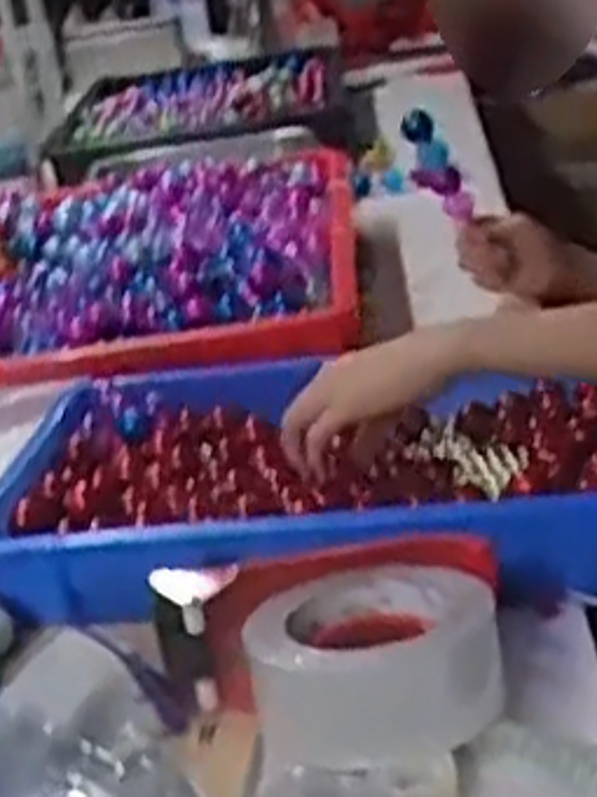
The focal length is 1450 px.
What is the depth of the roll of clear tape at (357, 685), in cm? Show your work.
Edges: (246, 659), (502, 659)
Actual span ≈ 11.7 cm
Span in the image = 502 - 246 = 256 px
Distance = focal length × actual span / span in the image = 1450 × 11.7 / 256 = 66.3 cm
